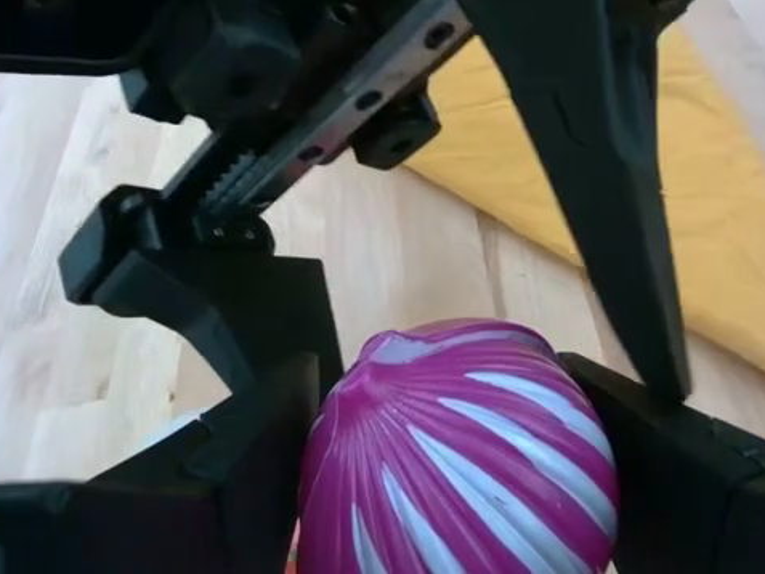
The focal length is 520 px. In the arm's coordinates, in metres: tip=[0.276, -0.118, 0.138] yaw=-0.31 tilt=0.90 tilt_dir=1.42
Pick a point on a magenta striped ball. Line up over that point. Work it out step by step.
Magenta striped ball: pixel (459, 483)
Going straight down, the gripper lands at: (441, 380)
Offset right in the picture ≈ 0.004 m
Offset up in the picture ≈ -0.026 m
Picture right, in the arm's axes = (cos(yaw), sin(yaw)) = (cos(-0.31), sin(-0.31)) = (0.952, -0.305)
Picture up, in the arm's axes = (-sin(yaw), cos(yaw)) = (0.305, 0.952)
Move = offset right · picture right + offset up · picture up = 0.004 · (0.952, -0.305) + (-0.026) · (0.305, 0.952) = (-0.004, -0.026) m
Target = tip + move = (0.276, -0.118) + (-0.004, -0.026) = (0.272, -0.144) m
Distance to move = √((-0.004)² + (-0.026)²) = 0.026 m
Lined up before the move (within 0.02 m)? 0.026 ≥ 0.02, so no
